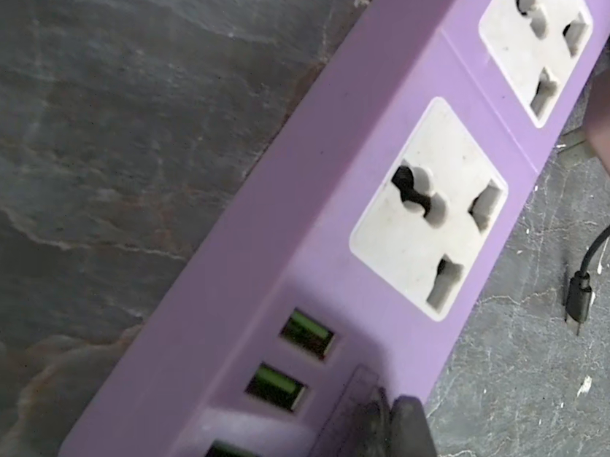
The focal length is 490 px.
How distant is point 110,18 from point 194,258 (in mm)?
45

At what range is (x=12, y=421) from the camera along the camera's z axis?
3.93 inches

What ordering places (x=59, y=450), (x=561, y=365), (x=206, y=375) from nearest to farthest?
(x=206, y=375) < (x=59, y=450) < (x=561, y=365)

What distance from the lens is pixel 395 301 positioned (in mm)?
95

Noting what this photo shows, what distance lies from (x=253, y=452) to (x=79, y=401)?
0.123 ft

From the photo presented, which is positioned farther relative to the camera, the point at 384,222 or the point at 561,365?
the point at 561,365

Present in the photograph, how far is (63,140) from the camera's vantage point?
0.299 ft

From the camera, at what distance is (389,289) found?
9.4 cm

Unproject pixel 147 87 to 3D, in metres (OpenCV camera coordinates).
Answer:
(-0.029, -0.025, 0.095)

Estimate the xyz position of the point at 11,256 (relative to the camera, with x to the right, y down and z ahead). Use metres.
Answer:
(-0.048, 0.003, 0.093)

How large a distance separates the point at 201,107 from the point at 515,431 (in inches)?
6.40

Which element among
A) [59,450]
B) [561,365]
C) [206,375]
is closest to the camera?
[206,375]

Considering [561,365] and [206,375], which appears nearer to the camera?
[206,375]

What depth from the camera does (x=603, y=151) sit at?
13.3 centimetres

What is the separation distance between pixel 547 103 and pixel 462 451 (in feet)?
0.39

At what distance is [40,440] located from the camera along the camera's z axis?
4.04 inches

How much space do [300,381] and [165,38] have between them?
6.3 centimetres

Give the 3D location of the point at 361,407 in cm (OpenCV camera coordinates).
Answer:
(1.1, 3.1, 9.6)

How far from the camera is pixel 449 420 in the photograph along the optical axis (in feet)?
0.54

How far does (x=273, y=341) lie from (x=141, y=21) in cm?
5.8

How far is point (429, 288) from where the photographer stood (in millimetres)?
99

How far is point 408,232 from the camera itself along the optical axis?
9.3 centimetres

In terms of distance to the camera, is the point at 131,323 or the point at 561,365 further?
the point at 561,365
